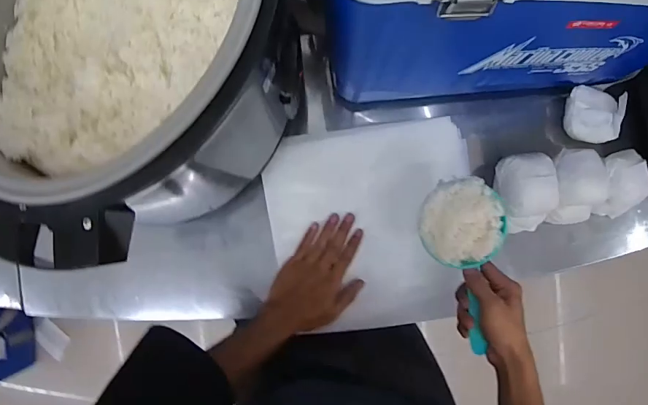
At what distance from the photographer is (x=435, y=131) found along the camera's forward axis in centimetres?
60.9

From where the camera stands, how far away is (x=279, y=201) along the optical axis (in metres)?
0.603

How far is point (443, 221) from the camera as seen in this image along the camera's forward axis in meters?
0.472

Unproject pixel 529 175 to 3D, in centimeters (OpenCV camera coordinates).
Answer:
(26.3, -3.0, 53.3)

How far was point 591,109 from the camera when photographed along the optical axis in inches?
22.50

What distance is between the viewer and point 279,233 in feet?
1.995

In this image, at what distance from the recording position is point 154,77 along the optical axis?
396 millimetres

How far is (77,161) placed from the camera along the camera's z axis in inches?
14.13

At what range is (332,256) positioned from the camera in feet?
1.939

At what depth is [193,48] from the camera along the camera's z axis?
403mm
